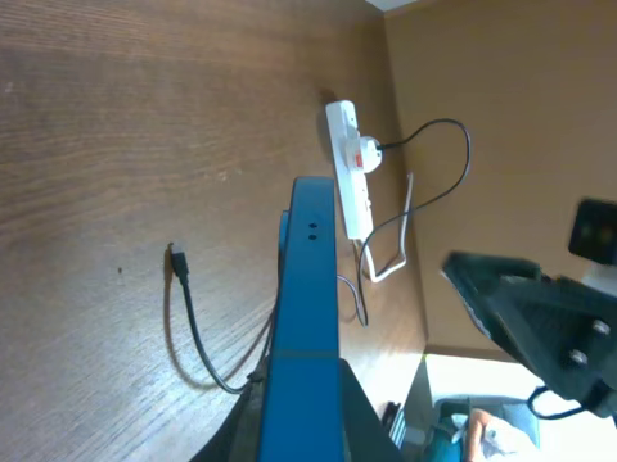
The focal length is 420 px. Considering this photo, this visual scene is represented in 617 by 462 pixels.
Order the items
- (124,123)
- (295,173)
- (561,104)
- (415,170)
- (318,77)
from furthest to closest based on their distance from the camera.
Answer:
(415,170) > (561,104) > (318,77) > (295,173) > (124,123)

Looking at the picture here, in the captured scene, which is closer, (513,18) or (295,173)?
(295,173)

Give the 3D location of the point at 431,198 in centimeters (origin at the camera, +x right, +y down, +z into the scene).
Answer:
(28.6, -7.6, 96.7)

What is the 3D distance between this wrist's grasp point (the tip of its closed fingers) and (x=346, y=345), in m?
0.534

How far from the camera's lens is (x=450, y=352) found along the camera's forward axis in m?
1.050

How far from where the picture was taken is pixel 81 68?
0.273 metres

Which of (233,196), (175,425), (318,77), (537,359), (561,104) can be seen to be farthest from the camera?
(561,104)

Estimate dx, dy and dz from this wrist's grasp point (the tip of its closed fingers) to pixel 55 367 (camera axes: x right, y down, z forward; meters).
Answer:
(-0.149, 0.047, 0.150)

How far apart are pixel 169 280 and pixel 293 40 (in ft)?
1.180

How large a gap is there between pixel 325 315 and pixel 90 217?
23.7 centimetres

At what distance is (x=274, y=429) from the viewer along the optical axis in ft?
0.218

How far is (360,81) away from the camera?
739 millimetres

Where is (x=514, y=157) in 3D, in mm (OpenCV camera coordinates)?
(430, -154, 859)

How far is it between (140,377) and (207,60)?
0.276m

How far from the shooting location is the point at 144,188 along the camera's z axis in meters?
0.311

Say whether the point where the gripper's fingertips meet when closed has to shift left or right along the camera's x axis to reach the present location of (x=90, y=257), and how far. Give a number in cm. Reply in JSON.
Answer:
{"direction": "left", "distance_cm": 14.1}

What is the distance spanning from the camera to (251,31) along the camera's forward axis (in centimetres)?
45.0

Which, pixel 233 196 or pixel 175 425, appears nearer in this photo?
pixel 175 425

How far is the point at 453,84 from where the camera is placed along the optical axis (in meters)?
0.885

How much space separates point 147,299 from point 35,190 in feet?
0.346

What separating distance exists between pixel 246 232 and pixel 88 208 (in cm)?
16.8

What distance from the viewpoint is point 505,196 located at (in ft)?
2.914

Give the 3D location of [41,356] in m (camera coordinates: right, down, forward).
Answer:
(-0.153, 0.072, 0.239)

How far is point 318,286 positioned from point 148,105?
282 mm

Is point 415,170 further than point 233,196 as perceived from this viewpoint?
Yes

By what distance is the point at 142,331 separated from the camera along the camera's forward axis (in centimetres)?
30.0

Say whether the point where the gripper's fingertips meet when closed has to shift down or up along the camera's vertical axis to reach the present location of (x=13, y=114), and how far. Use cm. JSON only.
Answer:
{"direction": "up", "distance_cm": 9.9}
